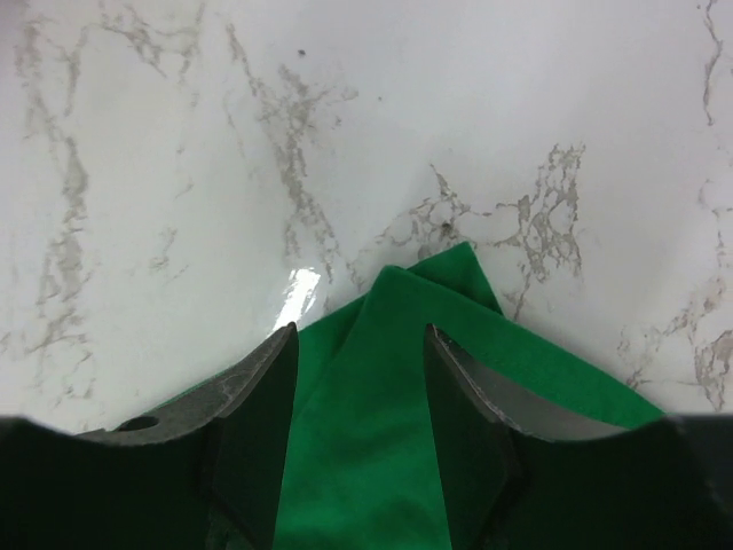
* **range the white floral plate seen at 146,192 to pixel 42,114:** No white floral plate visible.
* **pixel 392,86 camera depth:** 17.3 cm.
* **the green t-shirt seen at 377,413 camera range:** 16.8 cm.
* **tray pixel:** Not in the image.
